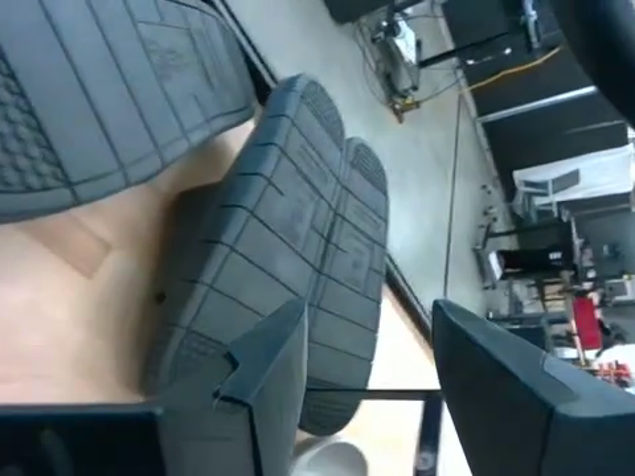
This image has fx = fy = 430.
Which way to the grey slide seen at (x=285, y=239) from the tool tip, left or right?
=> I'm going with left.
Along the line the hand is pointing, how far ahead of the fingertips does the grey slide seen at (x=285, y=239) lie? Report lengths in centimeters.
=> 15.4 centimeters more.
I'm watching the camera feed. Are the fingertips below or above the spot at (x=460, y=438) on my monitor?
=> In the camera image, the fingertips are above the spot at (x=460, y=438).
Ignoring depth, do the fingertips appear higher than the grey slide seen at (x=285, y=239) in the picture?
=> No.
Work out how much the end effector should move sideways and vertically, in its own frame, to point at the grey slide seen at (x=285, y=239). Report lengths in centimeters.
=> The gripper should go 4.0 centimeters to the left and 3.4 centimeters down.
